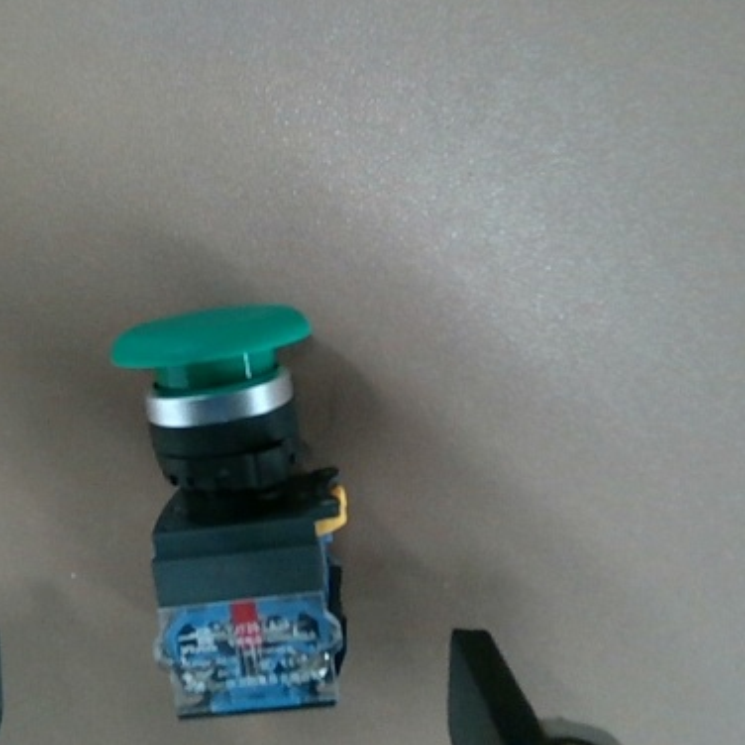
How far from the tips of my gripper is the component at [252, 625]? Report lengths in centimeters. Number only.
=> 2.1
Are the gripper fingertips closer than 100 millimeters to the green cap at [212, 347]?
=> yes
